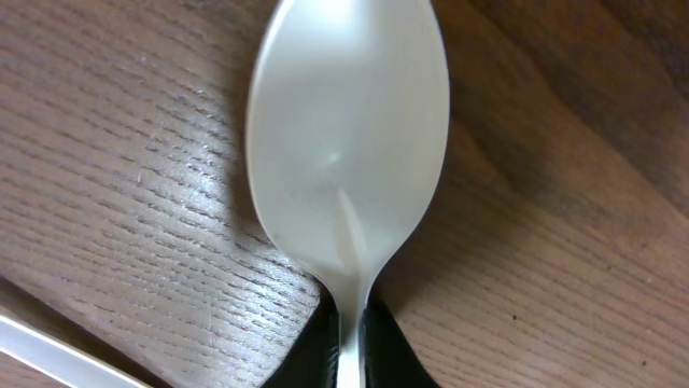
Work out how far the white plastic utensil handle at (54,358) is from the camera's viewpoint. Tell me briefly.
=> 9.5cm from the camera.
